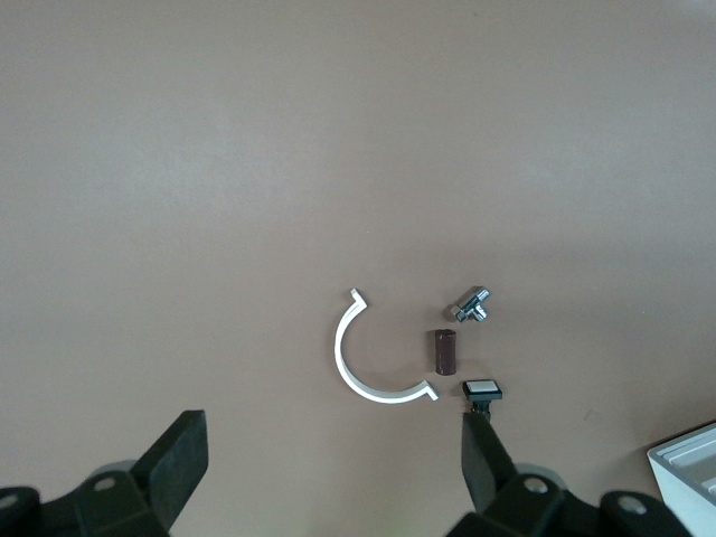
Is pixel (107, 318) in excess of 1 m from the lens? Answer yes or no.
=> no
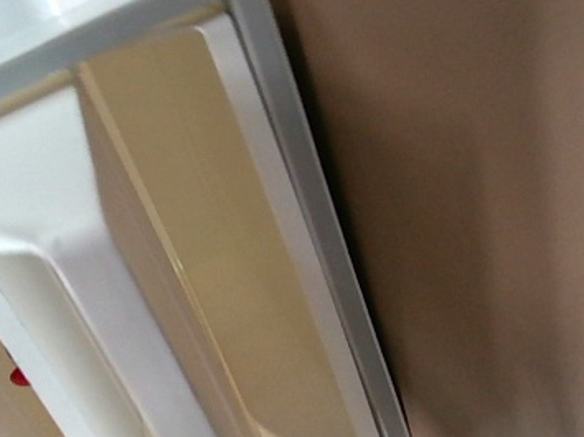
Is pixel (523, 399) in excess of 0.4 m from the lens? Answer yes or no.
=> no
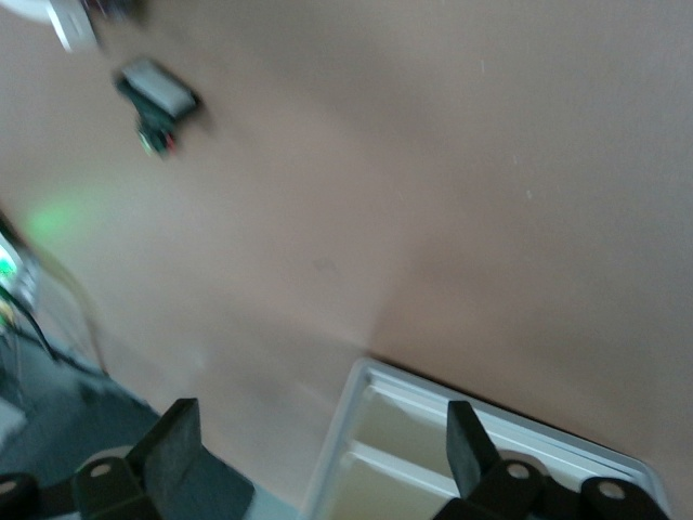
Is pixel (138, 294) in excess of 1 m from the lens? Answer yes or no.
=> no
